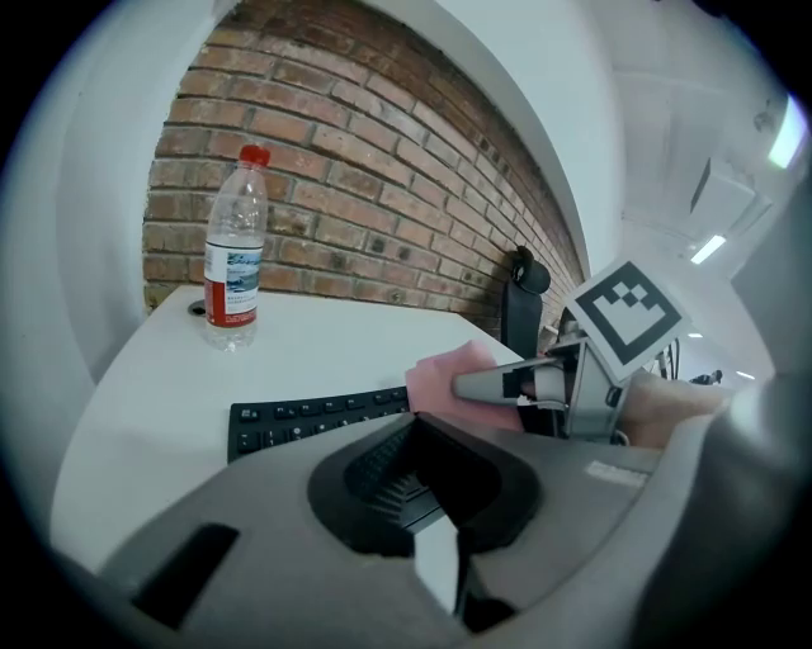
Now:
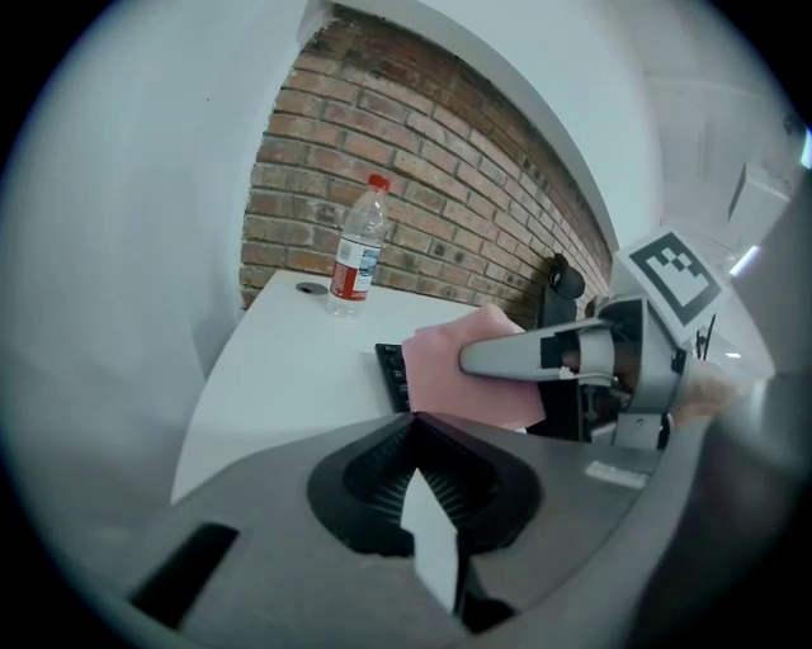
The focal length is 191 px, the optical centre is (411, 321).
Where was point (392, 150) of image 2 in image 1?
[311, 125]
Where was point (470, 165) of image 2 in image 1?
[413, 142]
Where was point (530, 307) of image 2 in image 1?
[493, 305]
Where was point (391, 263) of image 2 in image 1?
[315, 264]
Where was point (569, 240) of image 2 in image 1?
[532, 231]
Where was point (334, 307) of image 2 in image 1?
[214, 336]
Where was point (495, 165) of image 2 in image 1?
[446, 143]
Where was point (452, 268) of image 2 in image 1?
[396, 266]
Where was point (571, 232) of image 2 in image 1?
[534, 223]
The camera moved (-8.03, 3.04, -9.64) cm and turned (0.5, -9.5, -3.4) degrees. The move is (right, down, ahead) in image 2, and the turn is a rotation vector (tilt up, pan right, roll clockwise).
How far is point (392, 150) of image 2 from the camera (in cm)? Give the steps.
Same point in image 1: (311, 125)
Lens distortion: too large to triangulate
Depth by eye ≈ 36.6 cm
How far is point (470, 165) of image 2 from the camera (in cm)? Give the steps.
Same point in image 1: (413, 142)
Lens distortion: too large to triangulate
Depth by eye ≈ 44.8 cm
